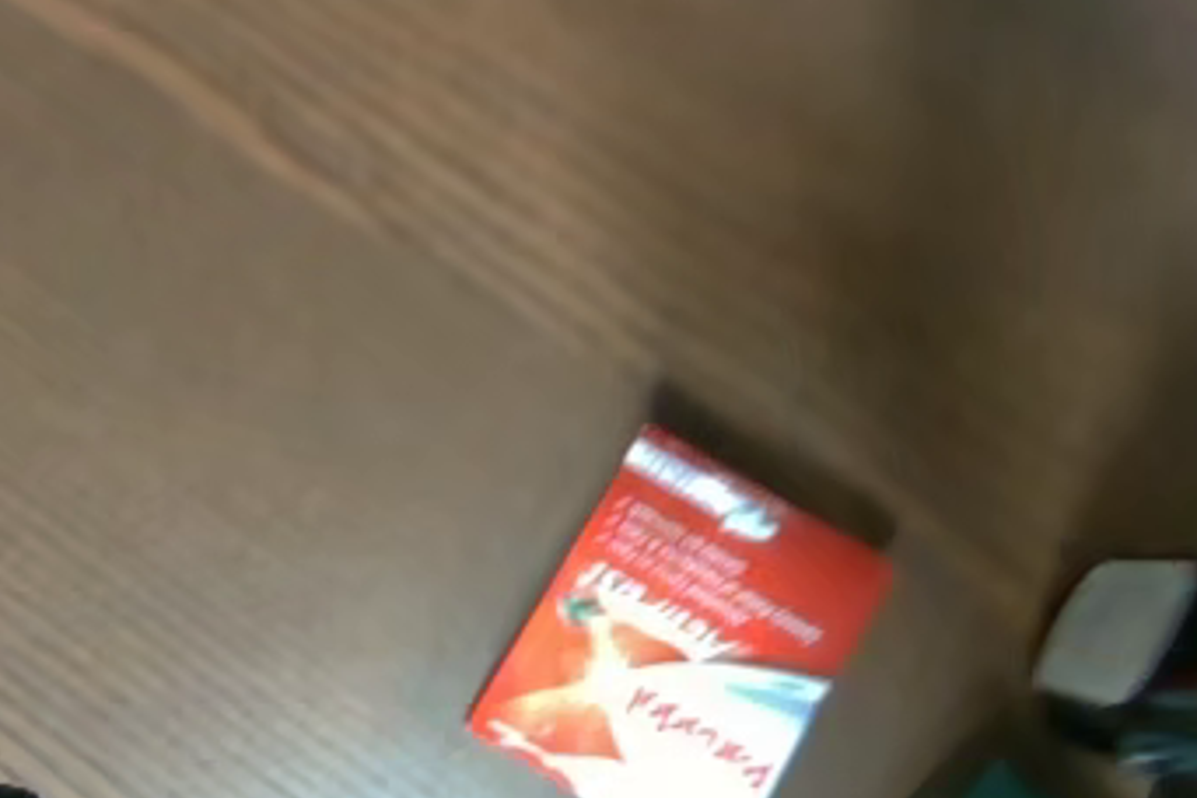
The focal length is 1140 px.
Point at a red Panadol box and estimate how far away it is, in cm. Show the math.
Position in the image: (708, 607)
Edges: (553, 577), (808, 723)
Size in the image = √((808 − 553)² + (723 − 577)²) = 294 px
Actual size ≈ 7.0 cm
Distance = focal length × actual size / size in the image = 1140 × 7.0 / 294 = 27.1 cm
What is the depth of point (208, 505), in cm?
31.0
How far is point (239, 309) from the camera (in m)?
0.315
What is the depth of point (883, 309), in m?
0.309
